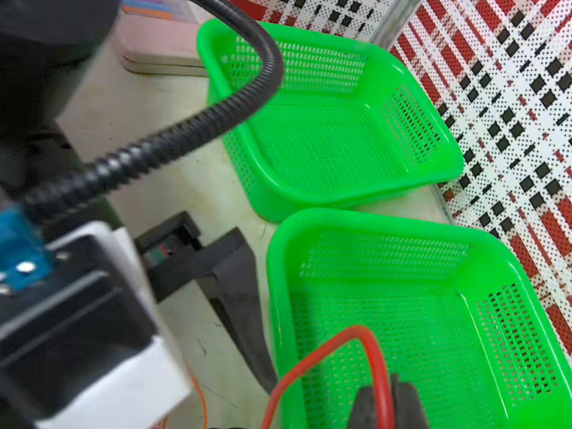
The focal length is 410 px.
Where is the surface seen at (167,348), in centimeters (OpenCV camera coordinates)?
(-3.1, 3.5, 12.9)

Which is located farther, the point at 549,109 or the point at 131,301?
the point at 549,109

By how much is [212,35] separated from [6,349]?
0.446m

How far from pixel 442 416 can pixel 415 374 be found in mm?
52

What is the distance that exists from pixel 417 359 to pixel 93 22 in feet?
1.528

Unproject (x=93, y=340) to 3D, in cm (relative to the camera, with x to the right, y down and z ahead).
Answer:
(-4.6, 2.9, 11.9)

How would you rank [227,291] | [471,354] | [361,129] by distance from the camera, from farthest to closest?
[361,129] > [471,354] > [227,291]

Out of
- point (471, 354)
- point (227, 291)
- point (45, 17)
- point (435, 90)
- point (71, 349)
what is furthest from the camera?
point (435, 90)

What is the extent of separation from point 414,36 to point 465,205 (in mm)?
360

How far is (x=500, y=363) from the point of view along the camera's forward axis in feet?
1.683

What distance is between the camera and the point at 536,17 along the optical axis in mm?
565

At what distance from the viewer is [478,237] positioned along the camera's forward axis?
1.707 feet

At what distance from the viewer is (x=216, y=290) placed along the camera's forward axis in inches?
8.68

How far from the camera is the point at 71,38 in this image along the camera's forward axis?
0.148 m

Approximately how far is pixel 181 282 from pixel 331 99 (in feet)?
1.826

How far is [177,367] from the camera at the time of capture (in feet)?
0.427

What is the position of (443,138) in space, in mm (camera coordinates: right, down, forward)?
(261, -117, 628)

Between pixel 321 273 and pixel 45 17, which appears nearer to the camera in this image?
pixel 45 17

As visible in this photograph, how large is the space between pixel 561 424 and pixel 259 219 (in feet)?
1.369

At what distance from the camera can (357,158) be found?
0.649 meters

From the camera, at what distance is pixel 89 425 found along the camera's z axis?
122mm

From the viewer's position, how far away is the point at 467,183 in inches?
27.67

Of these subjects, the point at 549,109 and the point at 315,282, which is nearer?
the point at 315,282
